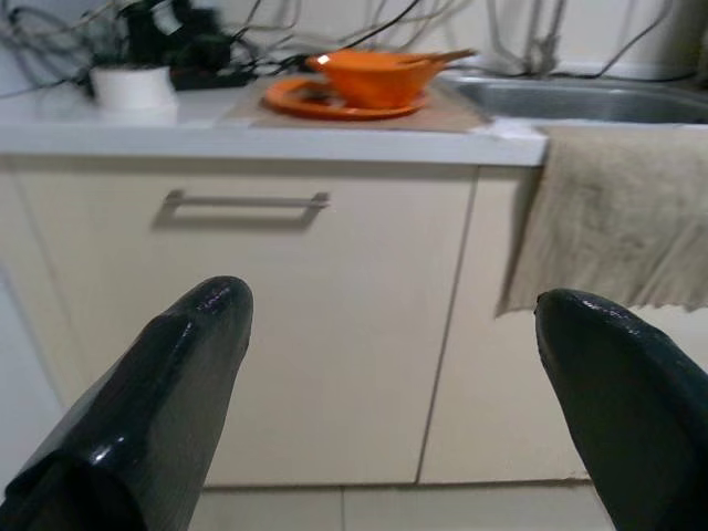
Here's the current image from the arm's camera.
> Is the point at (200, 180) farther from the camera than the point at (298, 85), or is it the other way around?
The point at (298, 85).
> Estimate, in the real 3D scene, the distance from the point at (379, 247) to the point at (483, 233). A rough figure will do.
About 14 cm.
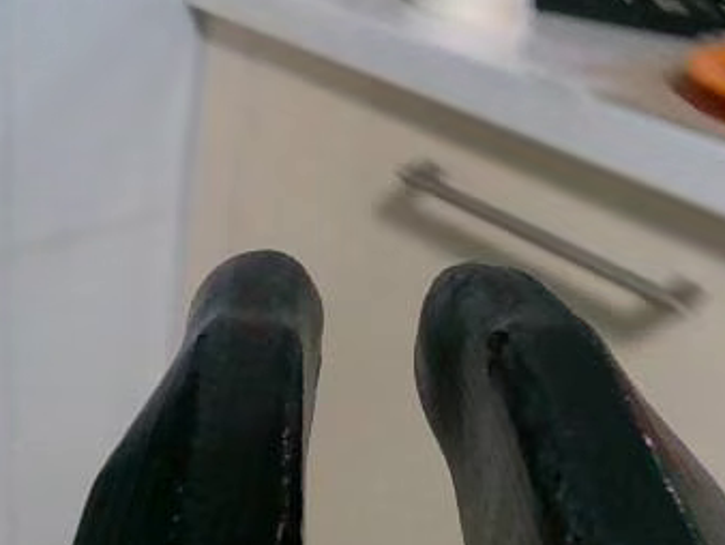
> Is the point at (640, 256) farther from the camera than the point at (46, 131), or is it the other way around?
The point at (46, 131).
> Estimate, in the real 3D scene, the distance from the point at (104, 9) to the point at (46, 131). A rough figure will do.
About 10 cm.
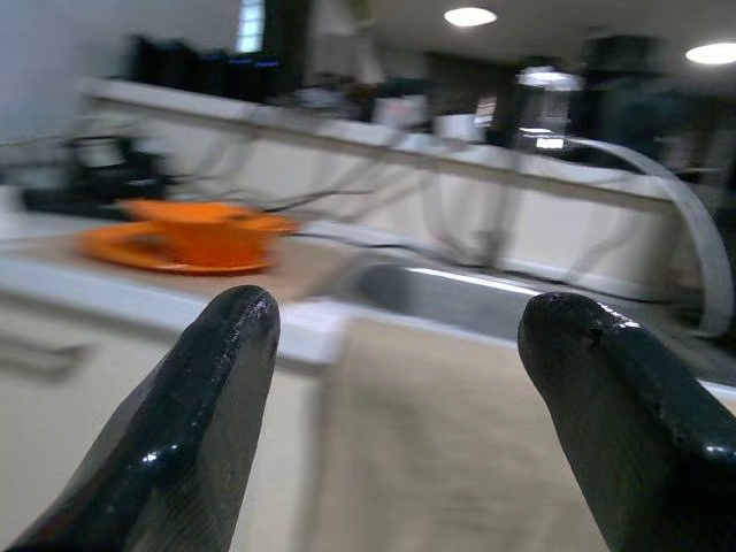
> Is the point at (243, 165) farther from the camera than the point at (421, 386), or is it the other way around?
The point at (243, 165).
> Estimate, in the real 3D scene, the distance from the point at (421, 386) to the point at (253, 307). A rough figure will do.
About 34 cm.
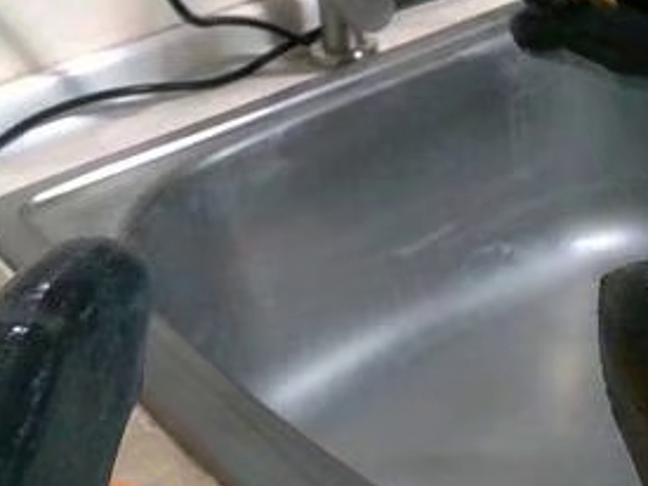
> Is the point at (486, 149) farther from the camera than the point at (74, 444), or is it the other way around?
The point at (486, 149).
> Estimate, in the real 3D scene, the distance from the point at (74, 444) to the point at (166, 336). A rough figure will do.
About 29 cm.
